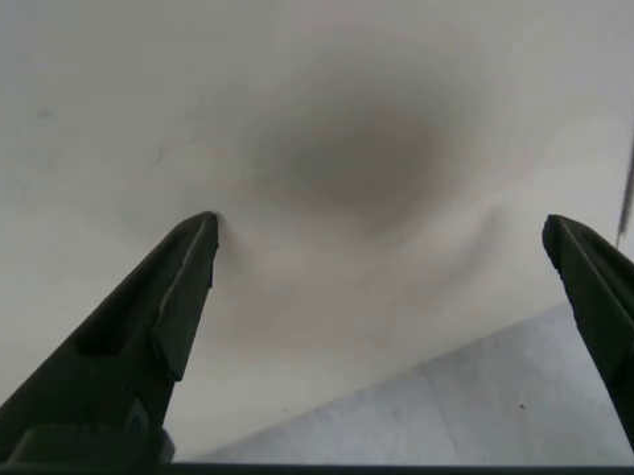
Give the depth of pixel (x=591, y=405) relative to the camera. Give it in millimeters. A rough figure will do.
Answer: 517
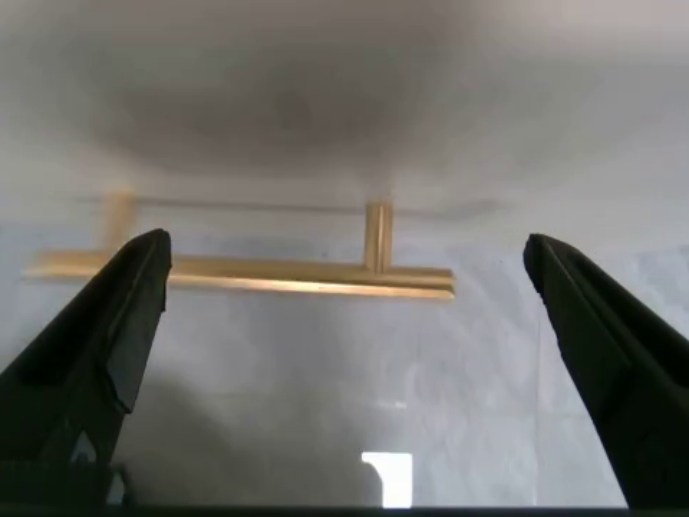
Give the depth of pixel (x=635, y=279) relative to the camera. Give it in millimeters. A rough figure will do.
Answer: 633
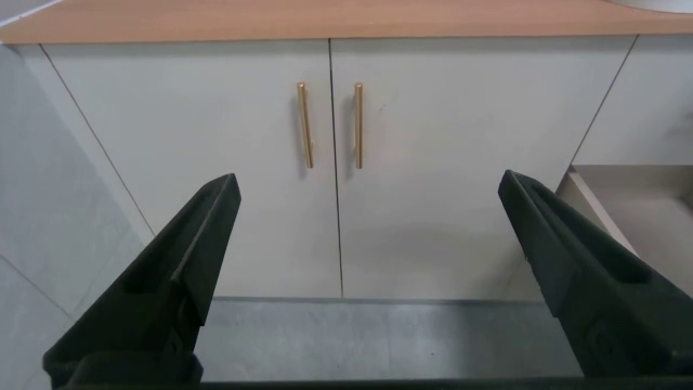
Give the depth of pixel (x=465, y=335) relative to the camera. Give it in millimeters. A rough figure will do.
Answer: 922
